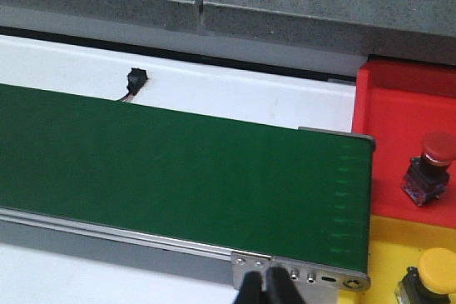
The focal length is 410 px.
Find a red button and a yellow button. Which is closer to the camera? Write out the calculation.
Red button: pixel (443, 147), depth ≈ 39.3 cm
Yellow button: pixel (443, 270), depth ≈ 31.8 cm
Compare the depths: 31.8 < 39.3
Answer: yellow button
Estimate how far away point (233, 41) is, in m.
0.558
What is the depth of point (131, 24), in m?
0.561
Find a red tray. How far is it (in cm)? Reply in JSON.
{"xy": [408, 100], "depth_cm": 54.8}
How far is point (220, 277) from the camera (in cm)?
39.4
